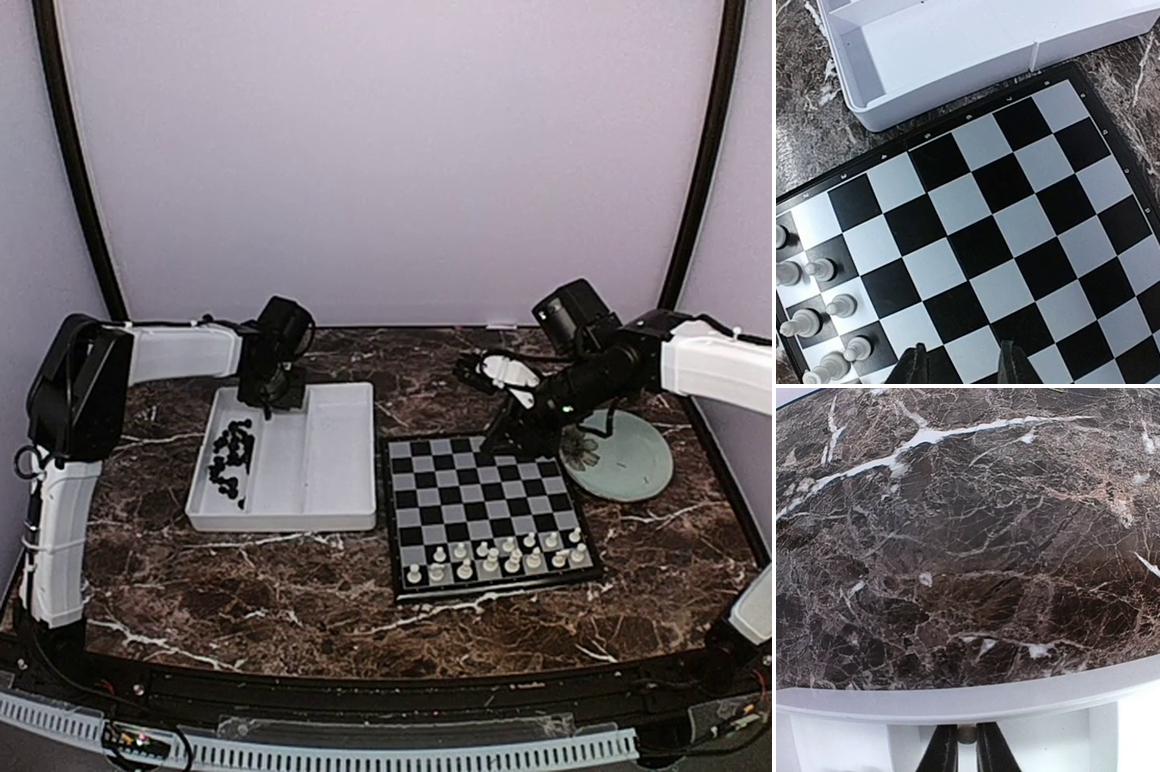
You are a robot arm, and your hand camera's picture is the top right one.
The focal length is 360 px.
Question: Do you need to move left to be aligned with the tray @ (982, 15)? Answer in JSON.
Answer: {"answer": false}

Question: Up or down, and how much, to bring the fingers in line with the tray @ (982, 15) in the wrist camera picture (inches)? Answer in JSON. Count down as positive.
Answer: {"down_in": -3.7}

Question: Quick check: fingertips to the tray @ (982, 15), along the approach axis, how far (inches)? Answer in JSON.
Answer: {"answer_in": 9.9}

